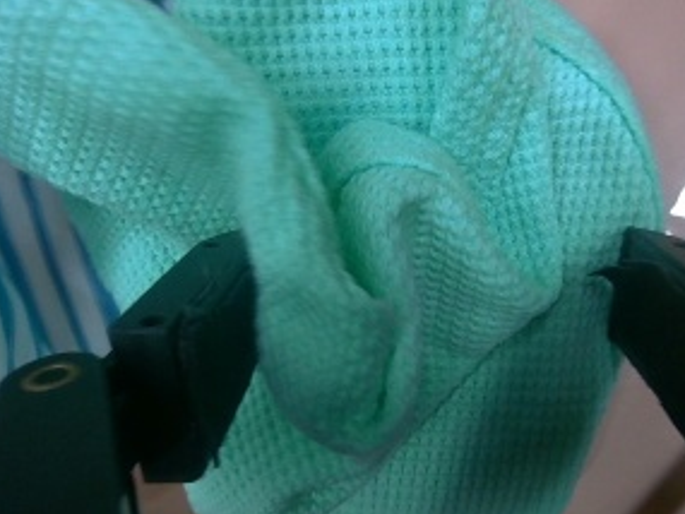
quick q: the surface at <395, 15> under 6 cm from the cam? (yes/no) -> No.
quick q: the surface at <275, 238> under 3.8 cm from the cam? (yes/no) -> No.
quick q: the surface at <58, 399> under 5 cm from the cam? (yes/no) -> No.
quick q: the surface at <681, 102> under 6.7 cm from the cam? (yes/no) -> No.
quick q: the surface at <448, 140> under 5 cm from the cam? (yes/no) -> No.
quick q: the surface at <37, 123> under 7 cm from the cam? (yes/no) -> No.
